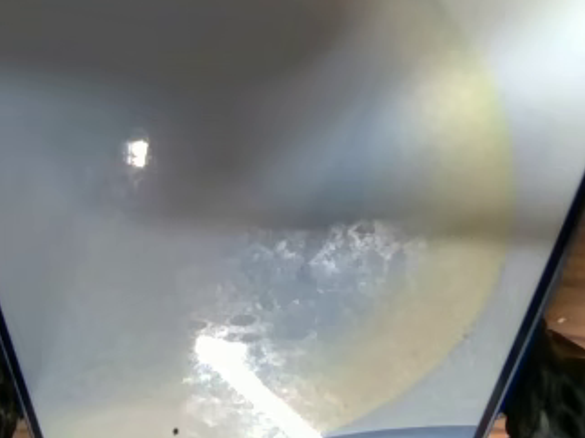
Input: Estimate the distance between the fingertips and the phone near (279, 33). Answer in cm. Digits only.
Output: 5.6
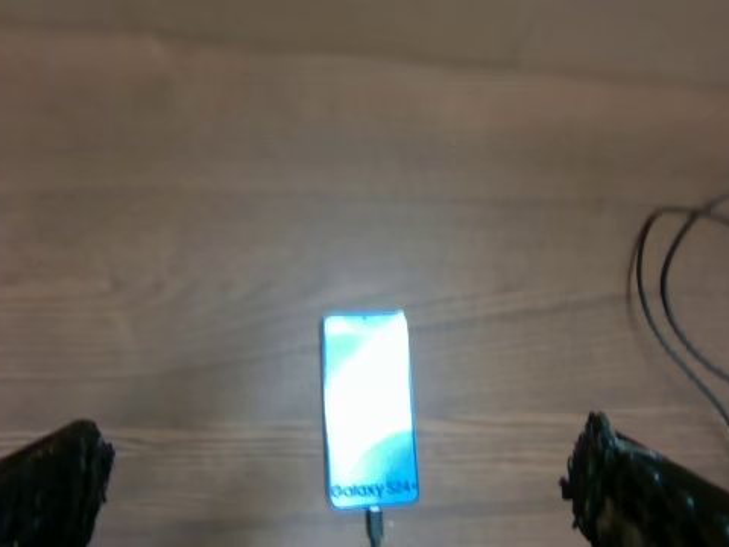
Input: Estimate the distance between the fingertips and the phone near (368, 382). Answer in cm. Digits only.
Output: 33.2
